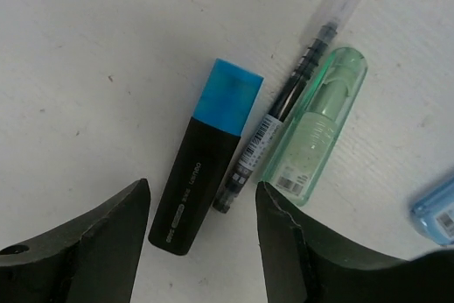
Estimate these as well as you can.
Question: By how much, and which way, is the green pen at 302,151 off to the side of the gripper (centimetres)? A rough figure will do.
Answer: 5 cm right

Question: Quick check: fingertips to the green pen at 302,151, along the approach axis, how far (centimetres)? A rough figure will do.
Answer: approx. 3 cm

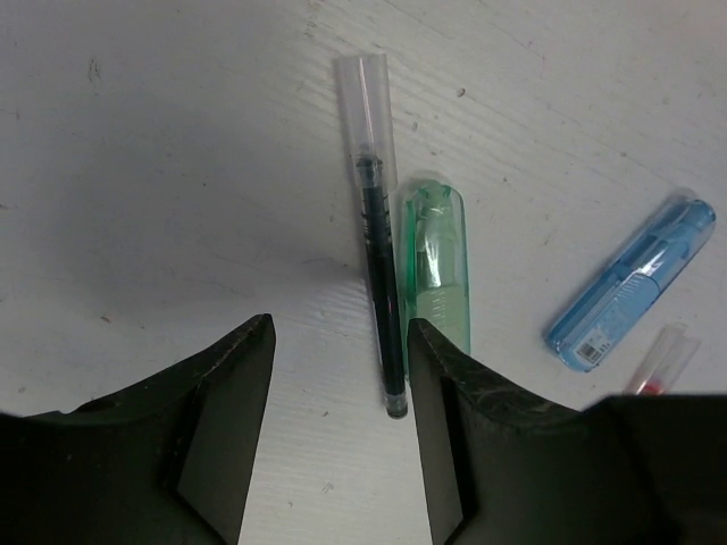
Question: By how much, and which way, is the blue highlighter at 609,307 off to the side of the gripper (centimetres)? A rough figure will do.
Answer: 11 cm right

